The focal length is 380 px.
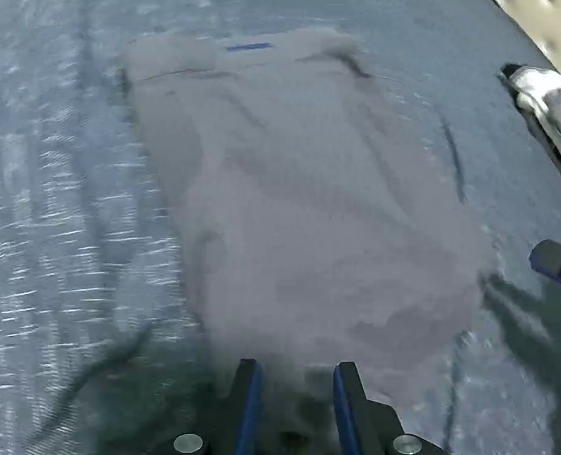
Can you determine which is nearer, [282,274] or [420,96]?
[282,274]

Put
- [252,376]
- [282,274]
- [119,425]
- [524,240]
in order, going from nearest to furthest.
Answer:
[252,376], [119,425], [282,274], [524,240]

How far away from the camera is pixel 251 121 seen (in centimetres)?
22.4

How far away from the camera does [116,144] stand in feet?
0.581

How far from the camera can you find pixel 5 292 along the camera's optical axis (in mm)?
125

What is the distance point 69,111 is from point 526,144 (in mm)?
509

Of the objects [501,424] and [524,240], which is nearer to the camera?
[501,424]

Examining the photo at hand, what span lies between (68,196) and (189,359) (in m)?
0.093

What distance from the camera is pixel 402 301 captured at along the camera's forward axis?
0.216 meters

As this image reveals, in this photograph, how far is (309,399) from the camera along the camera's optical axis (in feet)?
0.534

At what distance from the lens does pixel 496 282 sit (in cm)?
26.2

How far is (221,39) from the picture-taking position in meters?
0.251

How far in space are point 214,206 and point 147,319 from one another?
67 millimetres

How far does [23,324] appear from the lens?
12.4 cm

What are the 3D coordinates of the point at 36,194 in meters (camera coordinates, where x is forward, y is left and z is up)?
(0.147, 0.113, 0.018)

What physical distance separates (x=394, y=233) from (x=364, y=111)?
10.7 centimetres

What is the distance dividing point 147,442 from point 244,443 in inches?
3.05

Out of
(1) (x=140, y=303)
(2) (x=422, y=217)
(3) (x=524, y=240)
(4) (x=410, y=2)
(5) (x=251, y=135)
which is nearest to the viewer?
(1) (x=140, y=303)

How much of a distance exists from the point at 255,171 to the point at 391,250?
0.323 feet

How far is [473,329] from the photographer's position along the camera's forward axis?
22.9 cm

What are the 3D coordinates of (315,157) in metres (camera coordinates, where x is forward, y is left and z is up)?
(0.236, -0.022, 0.045)

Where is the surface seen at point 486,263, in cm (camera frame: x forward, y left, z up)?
(26.8, -16.5, -2.6)

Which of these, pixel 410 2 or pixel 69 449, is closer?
pixel 69 449
